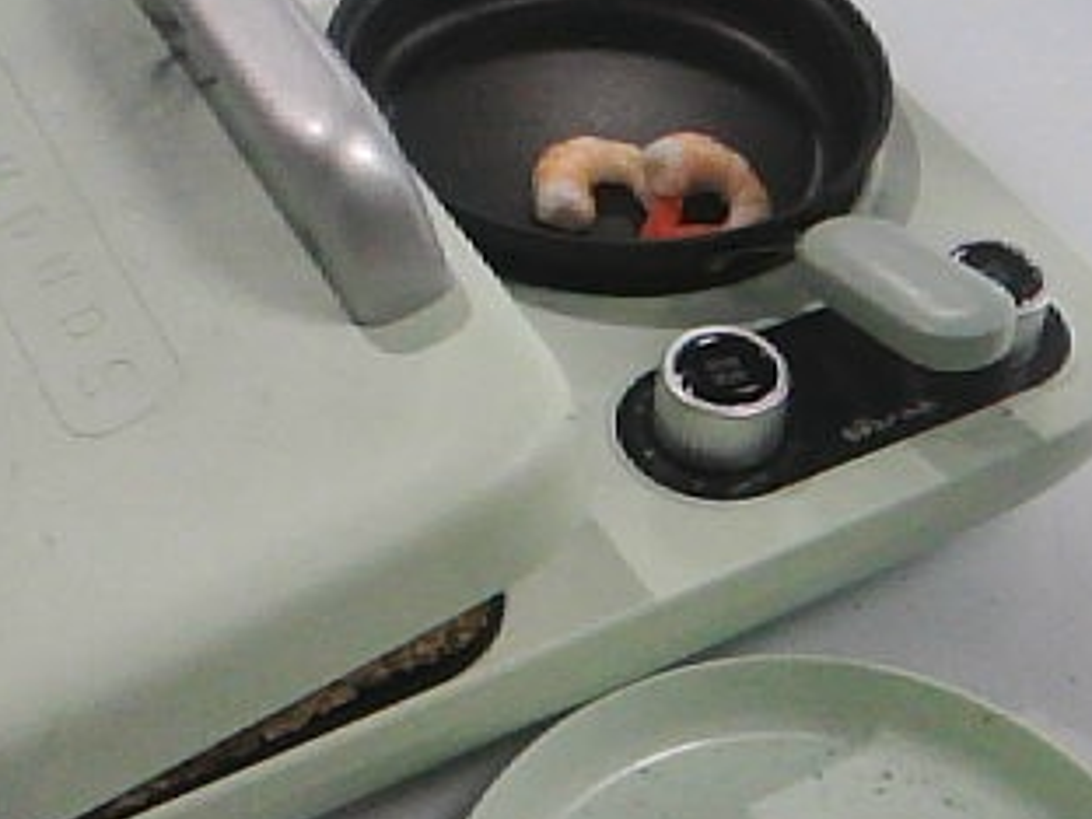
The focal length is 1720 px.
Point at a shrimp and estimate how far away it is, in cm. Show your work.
Position in the image: (575, 166)
Opposite edges: (533, 183), (642, 183)
Size in pixels = 642 - 533 = 109 px
Real size ≈ 3.3 cm
Depth = focal length × real size / size in pixels = 1720 × 3.3 / 109 = 52.1 cm
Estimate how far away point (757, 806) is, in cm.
43.2
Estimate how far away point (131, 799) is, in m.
0.352
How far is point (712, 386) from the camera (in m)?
0.419
